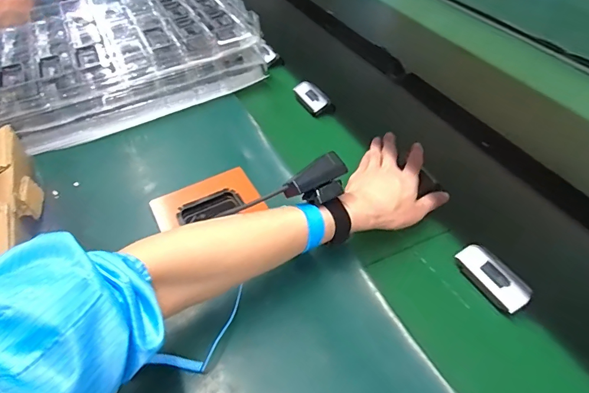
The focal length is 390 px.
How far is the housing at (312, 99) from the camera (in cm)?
70.7
